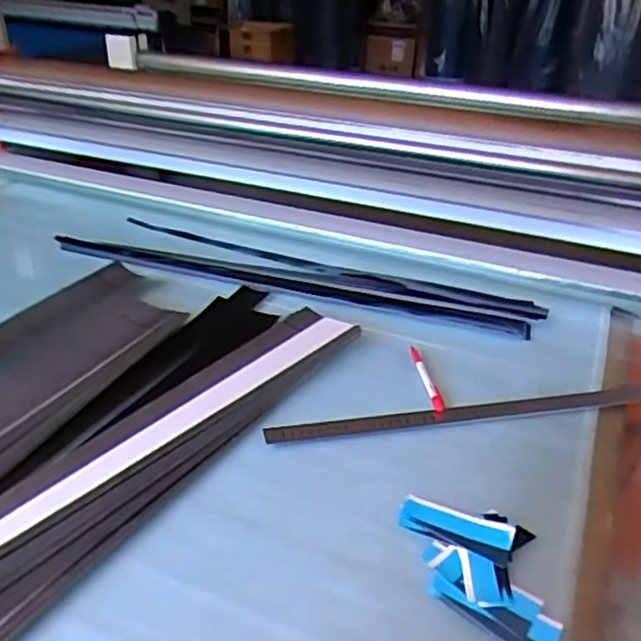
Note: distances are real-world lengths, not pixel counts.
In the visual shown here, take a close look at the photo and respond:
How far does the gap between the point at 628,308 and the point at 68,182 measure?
1.16 metres

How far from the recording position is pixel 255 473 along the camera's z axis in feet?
2.19

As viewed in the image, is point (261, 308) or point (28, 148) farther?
point (28, 148)

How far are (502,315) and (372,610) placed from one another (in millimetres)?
527

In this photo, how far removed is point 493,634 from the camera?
516 millimetres

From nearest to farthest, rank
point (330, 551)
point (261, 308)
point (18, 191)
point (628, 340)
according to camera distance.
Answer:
point (330, 551) → point (261, 308) → point (628, 340) → point (18, 191)

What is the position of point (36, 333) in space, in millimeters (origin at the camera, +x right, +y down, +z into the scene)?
(-379, 17, 893)

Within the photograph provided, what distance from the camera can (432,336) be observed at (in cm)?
91.1

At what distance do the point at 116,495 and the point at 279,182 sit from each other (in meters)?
0.79

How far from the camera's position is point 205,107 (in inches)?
50.18

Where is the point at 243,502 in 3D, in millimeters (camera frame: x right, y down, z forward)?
(-73, 172, 633)

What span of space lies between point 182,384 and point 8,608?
30.4 centimetres

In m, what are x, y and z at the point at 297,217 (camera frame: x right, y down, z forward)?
(-0.043, -0.192, 1.262)

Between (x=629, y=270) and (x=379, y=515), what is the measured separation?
2.280 feet

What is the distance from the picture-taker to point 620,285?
1071 mm

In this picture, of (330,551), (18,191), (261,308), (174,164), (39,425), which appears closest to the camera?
(330,551)

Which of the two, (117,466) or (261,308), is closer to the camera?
(117,466)

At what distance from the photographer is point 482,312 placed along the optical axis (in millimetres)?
960

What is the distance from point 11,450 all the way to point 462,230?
0.81 metres

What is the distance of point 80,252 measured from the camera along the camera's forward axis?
1.12 m

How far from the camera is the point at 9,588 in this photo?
0.53 meters

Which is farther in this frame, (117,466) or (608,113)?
(608,113)

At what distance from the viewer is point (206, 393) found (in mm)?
750
